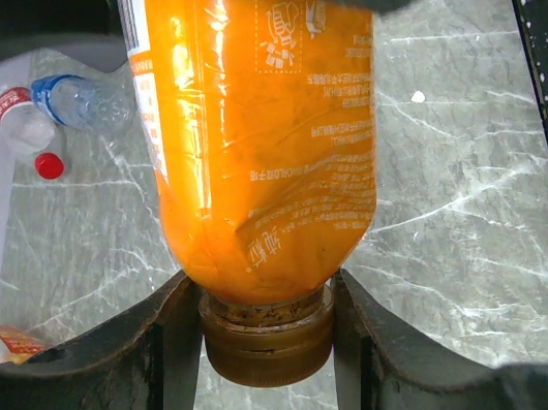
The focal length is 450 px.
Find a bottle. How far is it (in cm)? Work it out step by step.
Pixel: (88, 105)
Opposite edges: (75, 128), (87, 80)
Apparent span = √((87 - 75)² + (128 - 80)²) = 49 px
Physical span ≈ 6.2 cm
Depth = focal length × physical span / apparent span = 450 × 6.2 / 49 = 56.9 cm
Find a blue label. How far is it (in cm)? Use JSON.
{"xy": [42, 85], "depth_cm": 55.5}
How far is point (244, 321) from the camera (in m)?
0.116
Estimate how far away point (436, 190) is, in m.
0.304
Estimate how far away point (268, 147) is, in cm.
9.4
